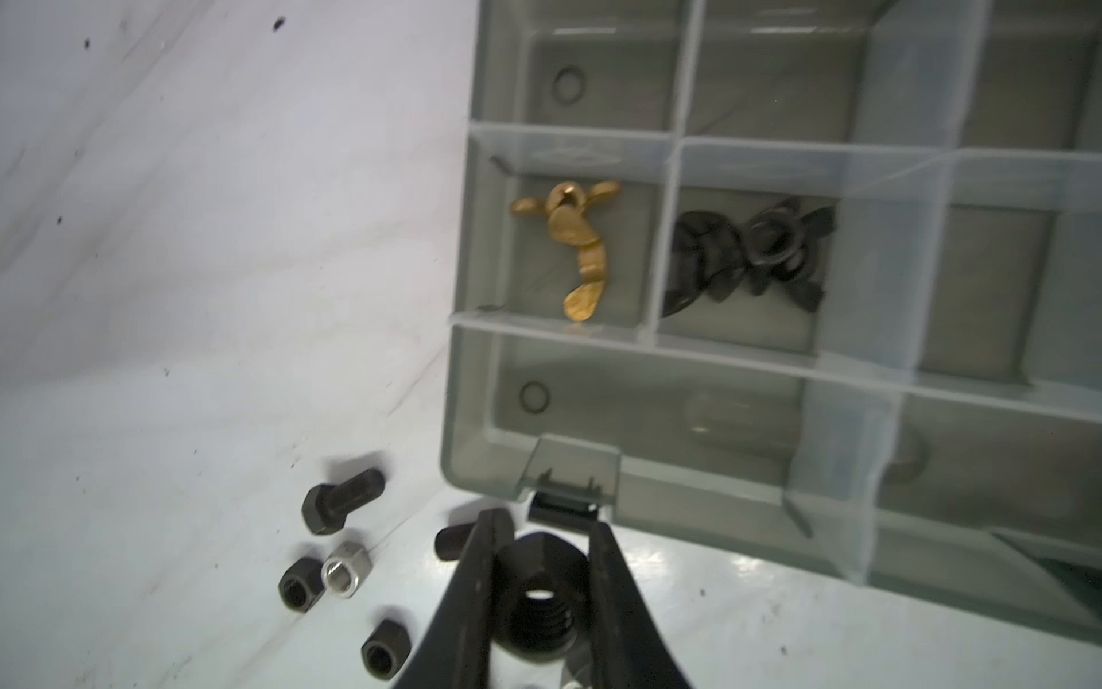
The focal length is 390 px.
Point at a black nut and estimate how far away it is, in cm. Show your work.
Position in the image: (300, 584)
Endpoints: (287, 569), (319, 598)
Apparent span = sqrt((319 - 287)^2 + (598 - 569)^2) = 43 px
True span: about 2.4 cm
Distance from the camera = focal length * true span / apparent span = 390 * 2.4 / 43 = 21.8 cm
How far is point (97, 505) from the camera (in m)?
0.273
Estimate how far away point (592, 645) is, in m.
0.063
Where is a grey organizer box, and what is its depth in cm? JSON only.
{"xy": [874, 441], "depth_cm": 12.2}
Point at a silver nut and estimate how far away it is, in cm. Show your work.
Position in the image: (346, 568)
Endpoints: (329, 556), (362, 582)
Apparent span = sqrt((362 - 329)^2 + (582 - 556)^2) = 42 px
True span: about 2.3 cm
Distance from the camera = focal length * true span / apparent span = 390 * 2.3 / 42 = 21.4 cm
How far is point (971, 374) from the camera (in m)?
0.158
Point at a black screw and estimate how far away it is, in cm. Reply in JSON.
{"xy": [330, 500], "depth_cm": 21.1}
